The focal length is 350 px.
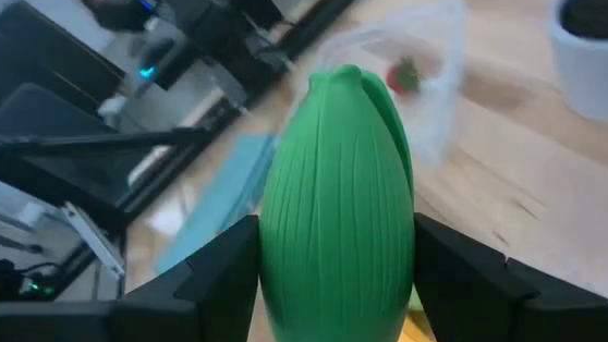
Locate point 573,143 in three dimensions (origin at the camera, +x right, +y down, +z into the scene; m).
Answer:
(0.196, -0.020, 0.257)

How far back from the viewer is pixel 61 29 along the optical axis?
3806 mm

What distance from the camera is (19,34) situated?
11.514 ft

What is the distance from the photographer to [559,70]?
0.253 m

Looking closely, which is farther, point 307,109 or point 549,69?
point 549,69

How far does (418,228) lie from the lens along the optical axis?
0.314 feet

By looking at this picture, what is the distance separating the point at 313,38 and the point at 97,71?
4251mm

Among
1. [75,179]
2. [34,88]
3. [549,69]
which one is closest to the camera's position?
[549,69]

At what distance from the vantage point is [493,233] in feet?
0.843

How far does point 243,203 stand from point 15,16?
4.471 m

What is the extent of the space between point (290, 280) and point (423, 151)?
0.277m

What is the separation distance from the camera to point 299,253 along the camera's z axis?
0.084 meters

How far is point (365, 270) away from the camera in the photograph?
8.3 centimetres

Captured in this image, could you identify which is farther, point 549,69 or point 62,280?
point 62,280

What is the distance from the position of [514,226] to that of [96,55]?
4738 millimetres

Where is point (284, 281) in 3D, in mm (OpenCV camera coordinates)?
(-5, 27, 87)

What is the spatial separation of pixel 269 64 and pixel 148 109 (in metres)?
2.257

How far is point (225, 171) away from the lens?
50.8 cm

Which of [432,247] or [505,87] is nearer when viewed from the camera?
[432,247]

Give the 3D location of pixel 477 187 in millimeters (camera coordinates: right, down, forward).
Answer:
(138, 13, 283)

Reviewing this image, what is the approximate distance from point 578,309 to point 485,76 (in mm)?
339

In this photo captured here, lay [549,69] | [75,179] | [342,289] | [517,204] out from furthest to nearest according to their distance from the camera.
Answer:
[75,179] > [549,69] > [517,204] > [342,289]

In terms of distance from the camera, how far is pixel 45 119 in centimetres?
168.7
